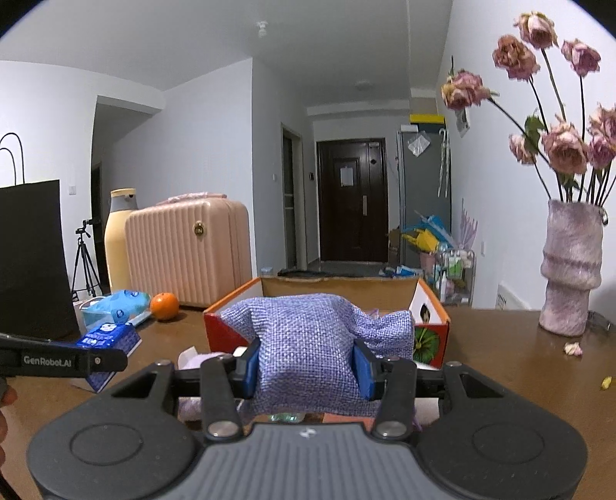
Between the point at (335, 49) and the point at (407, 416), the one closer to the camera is the point at (407, 416).
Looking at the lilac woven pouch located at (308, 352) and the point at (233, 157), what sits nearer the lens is the lilac woven pouch located at (308, 352).
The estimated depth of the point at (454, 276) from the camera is 178 centimetres.
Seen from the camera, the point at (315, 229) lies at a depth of 485 centimetres.
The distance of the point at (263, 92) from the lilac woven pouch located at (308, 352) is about 347 centimetres.
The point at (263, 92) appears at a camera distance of 278 centimetres.
